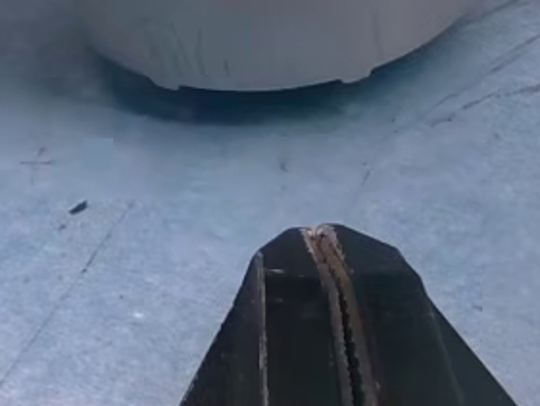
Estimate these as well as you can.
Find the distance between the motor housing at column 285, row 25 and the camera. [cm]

The depth is 12.9 centimetres.

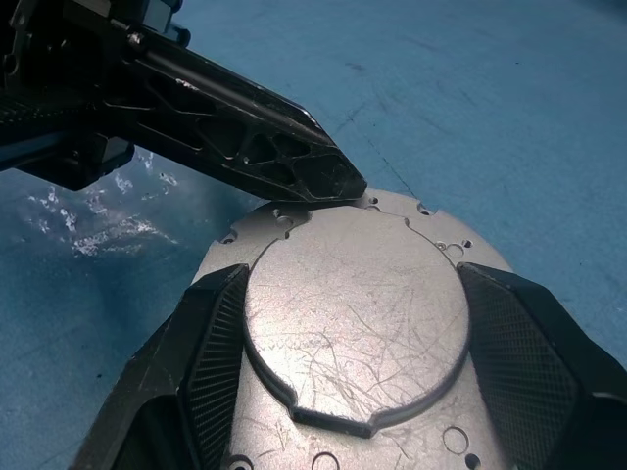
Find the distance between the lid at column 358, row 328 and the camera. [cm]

The depth is 8.9 centimetres.

